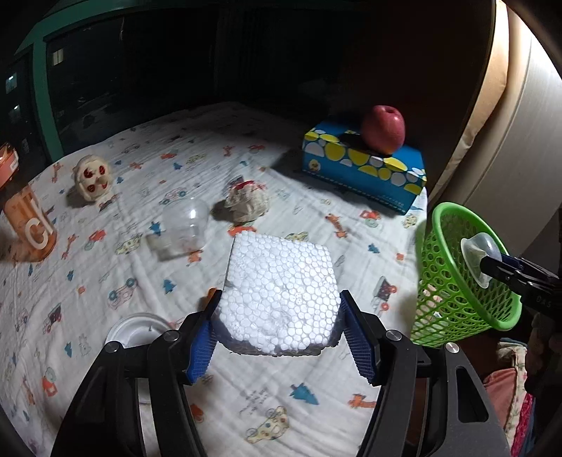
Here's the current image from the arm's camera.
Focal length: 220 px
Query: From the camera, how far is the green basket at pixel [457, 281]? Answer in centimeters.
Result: 20.9 cm.
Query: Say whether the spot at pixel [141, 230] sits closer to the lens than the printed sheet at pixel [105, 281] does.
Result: Nope.
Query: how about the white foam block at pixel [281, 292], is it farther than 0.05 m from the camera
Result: Yep.
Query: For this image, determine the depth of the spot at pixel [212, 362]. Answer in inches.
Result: 7.1 in.
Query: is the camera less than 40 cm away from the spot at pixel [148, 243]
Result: Yep.
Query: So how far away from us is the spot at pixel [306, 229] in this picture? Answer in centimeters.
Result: 31.0 cm.
